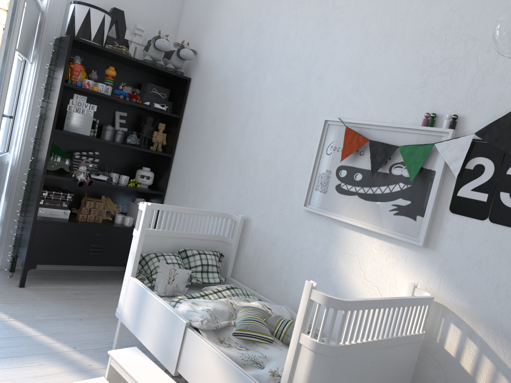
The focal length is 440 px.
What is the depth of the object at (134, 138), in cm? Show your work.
Edges: (115, 130), (151, 138)
Physical size ≈ 28.5 cm
Size in the image = √((151 - 115)² + (138 - 130)²) = 37 px
Distance from the camera = focal length · physical size / size in the image = 440 · 28.5 / 37 = 338.9 cm
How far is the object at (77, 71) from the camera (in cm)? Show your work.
Edges: (77, 55), (74, 85)
Physical size ≈ 20.0 cm
Size in the image = √((77 - 74)² + (85 - 55)²) = 30 px
Distance from the camera = focal length · physical size / size in the image = 440 · 20.0 / 30 = 293.3 cm
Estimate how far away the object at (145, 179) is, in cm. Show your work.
Edges: (144, 167), (144, 188)
Physical size ≈ 16.9 cm
Size in the image = 188 - 167 = 21 px
Distance from the camera = focal length · physical size / size in the image = 440 · 16.9 / 21 = 354.1 cm
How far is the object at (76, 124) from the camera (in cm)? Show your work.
Edges: (65, 120), (91, 126)
Physical size ≈ 18.6 cm
Size in the image = √((91 - 65)² + (126 - 120)²) = 27 px
Distance from the camera = focal length · physical size / size in the image = 440 · 18.6 / 27 = 303.1 cm
